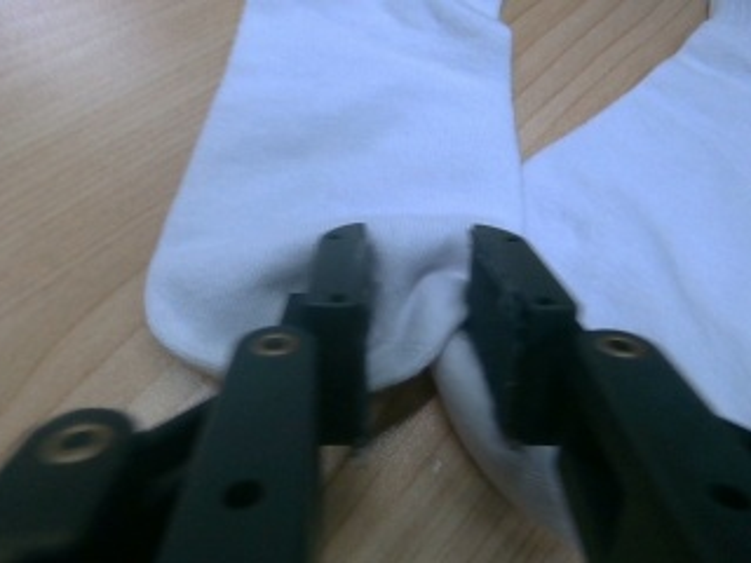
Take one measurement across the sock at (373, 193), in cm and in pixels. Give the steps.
Real size ≈ 8.0 cm
Edges: (179, 193), (517, 193)
Size in pixels = 517 - 179 = 338 px
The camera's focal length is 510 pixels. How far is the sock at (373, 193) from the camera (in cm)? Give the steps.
Depth = focal length · real size / size in pixels = 510 · 8.0 / 338 = 12.1 cm
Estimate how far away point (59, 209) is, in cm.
12.5
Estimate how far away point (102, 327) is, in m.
0.113
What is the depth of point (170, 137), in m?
0.137
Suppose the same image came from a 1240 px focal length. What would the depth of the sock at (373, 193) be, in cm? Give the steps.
Depth = focal length · real size / size in pixels = 1240 · 8.0 / 338 = 29.3 cm
